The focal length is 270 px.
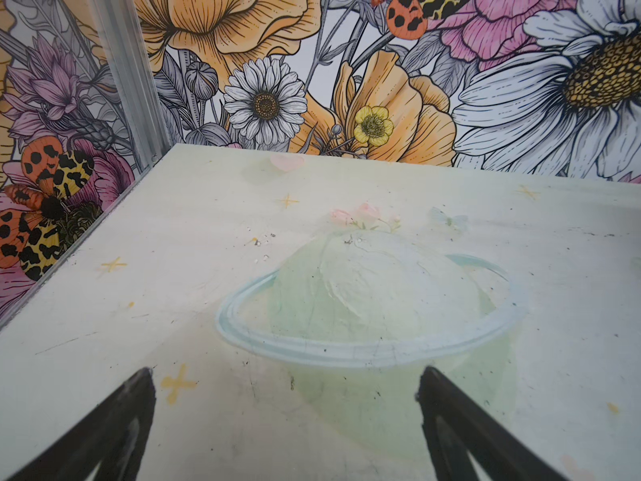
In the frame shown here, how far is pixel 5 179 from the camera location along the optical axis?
22.3 cm

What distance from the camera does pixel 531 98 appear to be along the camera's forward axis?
0.397 metres

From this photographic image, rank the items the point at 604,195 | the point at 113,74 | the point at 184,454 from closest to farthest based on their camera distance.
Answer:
1. the point at 184,454
2. the point at 113,74
3. the point at 604,195

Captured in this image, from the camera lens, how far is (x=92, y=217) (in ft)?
1.090

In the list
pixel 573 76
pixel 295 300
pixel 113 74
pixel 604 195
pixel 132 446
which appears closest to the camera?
pixel 132 446

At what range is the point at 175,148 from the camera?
40.5cm

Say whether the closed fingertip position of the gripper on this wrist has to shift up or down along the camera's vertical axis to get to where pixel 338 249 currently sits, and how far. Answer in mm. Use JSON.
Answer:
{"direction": "up", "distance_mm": 40}

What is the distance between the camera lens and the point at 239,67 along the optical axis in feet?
1.230

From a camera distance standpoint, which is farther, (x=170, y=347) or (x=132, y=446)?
(x=170, y=347)

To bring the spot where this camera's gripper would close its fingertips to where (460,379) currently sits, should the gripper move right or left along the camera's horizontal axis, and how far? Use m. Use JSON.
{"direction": "right", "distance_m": 0.111}

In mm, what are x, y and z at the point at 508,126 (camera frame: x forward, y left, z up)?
(421, -268, 154)

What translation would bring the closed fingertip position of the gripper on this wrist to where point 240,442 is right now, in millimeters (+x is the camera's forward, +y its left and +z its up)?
(68, 37, -67)

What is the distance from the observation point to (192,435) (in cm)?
16.1

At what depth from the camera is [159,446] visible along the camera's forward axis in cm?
15.5

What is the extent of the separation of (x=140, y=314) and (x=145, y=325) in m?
0.011

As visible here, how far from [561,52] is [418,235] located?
28.5cm

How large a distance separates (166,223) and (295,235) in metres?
0.147

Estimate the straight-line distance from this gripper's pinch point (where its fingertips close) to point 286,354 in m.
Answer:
0.115

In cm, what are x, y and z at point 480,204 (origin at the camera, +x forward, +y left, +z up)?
(37.3, -20.2, 4.4)

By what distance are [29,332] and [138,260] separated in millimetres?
90

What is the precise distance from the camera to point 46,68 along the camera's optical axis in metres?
0.249

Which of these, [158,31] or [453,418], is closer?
[453,418]

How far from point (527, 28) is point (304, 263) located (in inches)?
14.78

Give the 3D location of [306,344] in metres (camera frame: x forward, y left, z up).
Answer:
(0.212, 0.012, -0.075)

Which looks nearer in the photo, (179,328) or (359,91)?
(179,328)

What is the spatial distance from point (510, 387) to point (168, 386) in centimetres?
24.0

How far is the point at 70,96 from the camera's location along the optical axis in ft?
0.921
